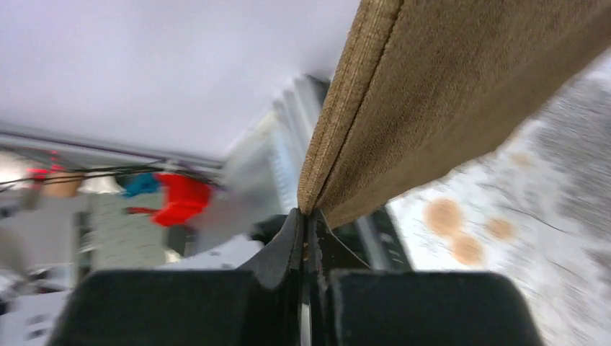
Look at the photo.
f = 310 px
| depth to the spot at pixel [534, 258] | 27.4 cm. |
| greater camera distance (the spot at pixel [140, 143], the spot at pixel [474, 178]) | The spot at pixel [140, 143]. |
| the spot at pixel [331, 32] camera range | 45.9 cm. |
| the spot at pixel [473, 228] z distance from camera | 31.2 cm. |
| sensor-to-spot at pixel [248, 242] distance | 30.4 cm. |
| sensor-to-spot at pixel [177, 91] distance | 46.9 cm. |
| the spot at pixel [248, 242] / the spot at pixel [177, 91] distance | 29.0 cm. |
